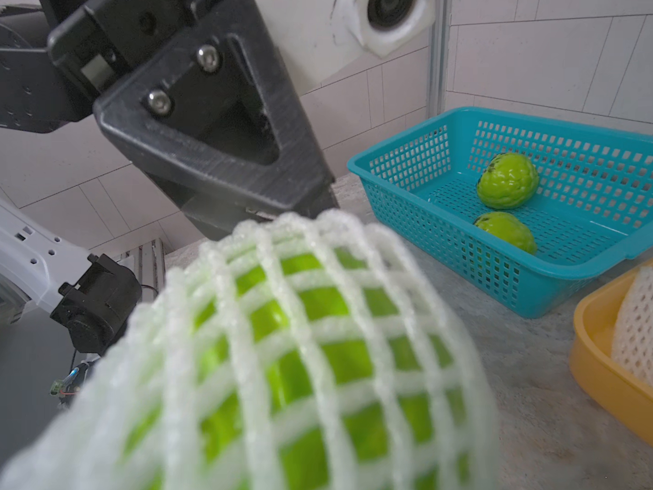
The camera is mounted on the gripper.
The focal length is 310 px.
Distance to point (101, 178) exceeds distance to point (523, 301) by how much?
208 mm

In the actual world, point (604, 447) is how far from point (523, 301)?
127 mm

Point (517, 275) from point (594, 60), distance?
408 mm

